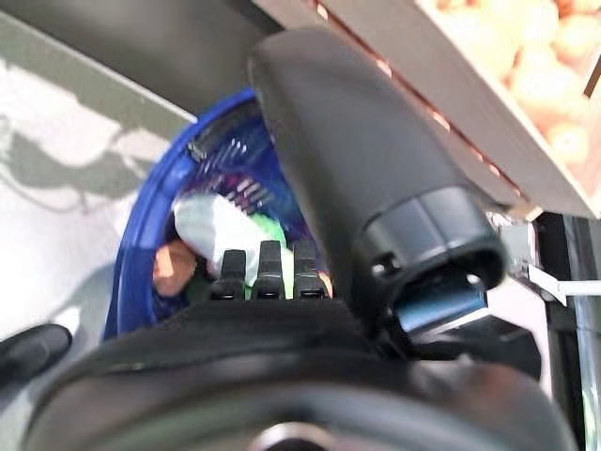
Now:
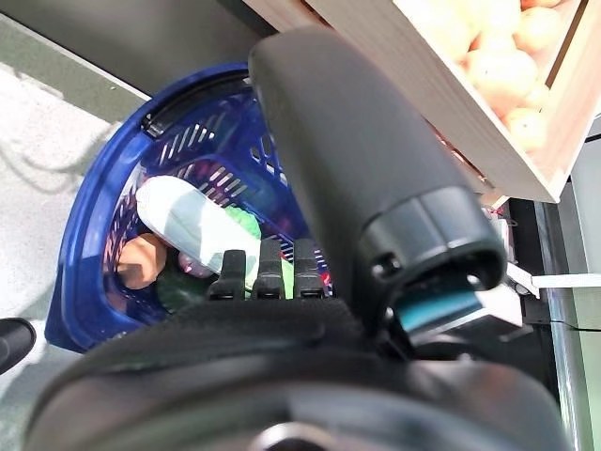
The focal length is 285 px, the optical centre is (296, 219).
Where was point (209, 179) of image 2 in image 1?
[237, 190]
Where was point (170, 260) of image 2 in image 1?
[198, 268]
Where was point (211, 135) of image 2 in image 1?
[244, 150]
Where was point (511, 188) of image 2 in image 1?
[548, 201]
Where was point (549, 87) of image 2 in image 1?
[589, 97]
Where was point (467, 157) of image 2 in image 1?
[504, 171]
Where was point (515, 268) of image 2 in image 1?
[540, 273]
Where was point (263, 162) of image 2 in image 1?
hidden
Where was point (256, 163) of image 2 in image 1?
hidden
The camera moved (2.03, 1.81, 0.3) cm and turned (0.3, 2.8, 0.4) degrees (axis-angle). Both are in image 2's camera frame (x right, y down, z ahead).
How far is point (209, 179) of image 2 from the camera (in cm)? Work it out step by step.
Same point in image 1: (237, 190)
Lens distortion: small
Corrected for the turn = (237, 190) rotated by (-0.3, -2.8, -0.4) degrees = (222, 192)
Shift in x = 222 - 209 = 13 px
Pixels from centre = 222 - 296 = -74 px
Depth = (focal length * move right - pixels from centre * move ahead) / shift = (285 * 2.03 - (-74) * 0.3) / 13 = (578.55 - (-22.2)) / 13 = 600.75 / 13 = 46.2 cm
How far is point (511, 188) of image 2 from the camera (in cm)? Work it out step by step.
Same point in image 1: (548, 201)
Lens distortion: small
Corrected for the turn = (548, 201) rotated by (-0.3, -2.8, -0.4) degrees = (524, 202)
Shift in y = 202 - 188 = 14 px
Pixels from centre = 202 - 219 = -17 px
Depth = (focal length * move down - pixels from centre * move ahead) / shift = (285 * 1.81 - (-17) * 0.3) / 14 = (515.85 - (-5.1)) / 14 = 520.95 / 14 = 37.2 cm
